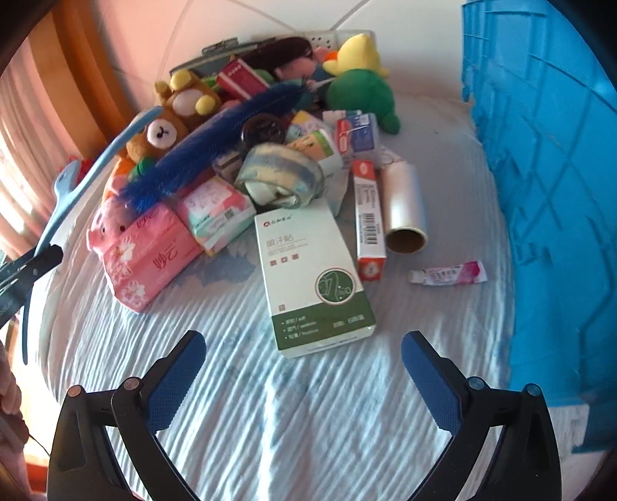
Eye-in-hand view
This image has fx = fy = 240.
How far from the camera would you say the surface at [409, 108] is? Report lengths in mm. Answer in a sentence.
Measured from the camera, the surface at [409, 108] is 411 mm away.
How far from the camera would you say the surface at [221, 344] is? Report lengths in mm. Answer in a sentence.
Measured from the camera, the surface at [221, 344] is 200 mm away.
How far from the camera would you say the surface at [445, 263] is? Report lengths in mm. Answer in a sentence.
Measured from the camera, the surface at [445, 263] is 212 mm away.
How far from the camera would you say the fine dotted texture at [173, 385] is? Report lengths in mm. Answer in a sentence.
Measured from the camera, the fine dotted texture at [173, 385] is 73 mm away.
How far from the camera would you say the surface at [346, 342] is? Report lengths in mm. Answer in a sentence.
Measured from the camera, the surface at [346, 342] is 181 mm away.
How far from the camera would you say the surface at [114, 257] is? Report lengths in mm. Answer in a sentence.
Measured from the camera, the surface at [114, 257] is 216 mm away.
